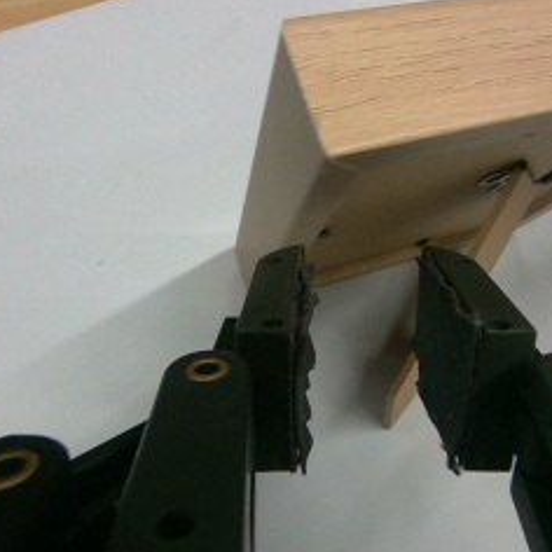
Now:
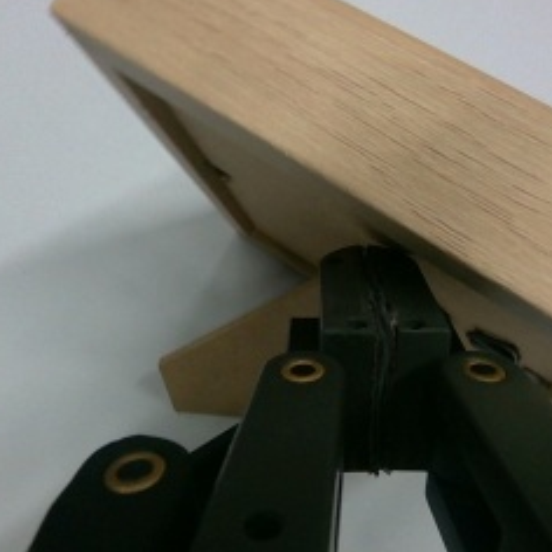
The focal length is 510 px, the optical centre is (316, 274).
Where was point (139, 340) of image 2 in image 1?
[232, 270]
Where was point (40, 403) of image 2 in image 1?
[153, 315]
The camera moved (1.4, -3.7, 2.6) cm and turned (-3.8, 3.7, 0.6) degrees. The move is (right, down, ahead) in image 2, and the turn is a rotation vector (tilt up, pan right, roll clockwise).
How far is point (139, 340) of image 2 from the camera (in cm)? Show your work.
Same point in image 1: (232, 270)
Lens distortion: small
Without the rotation = (232, 270) rotated by (3.8, -3.7, -0.6) degrees = (197, 237)
Disparity in y = 237 - 340 = -103 px
Pixels from centre = 237 - 274 = -37 px
Depth = (focal length · move down - pixels from centre · move ahead) / disparity = (510 · (-3.7) - (-37) · 2.6) / (-103) = (-1887 - (-96.2)) / (-103) = -1790.8 / (-103) = 17.4 cm
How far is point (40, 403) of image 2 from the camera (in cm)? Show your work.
Same point in image 1: (153, 315)
Lens distortion: small
Without the rotation = (153, 315) rotated by (3.8, -3.7, -0.6) degrees = (117, 284)
Disparity in y = 284 - 403 = -119 px
Pixels from centre = 284 - 274 = 10 px
Depth = (focal length · move down - pixels from centre · move ahead) / disparity = (510 · (-3.7) - 10 · 2.6) / (-119) = (-1887 - 26) / (-119) = -1913 / (-119) = 16.1 cm
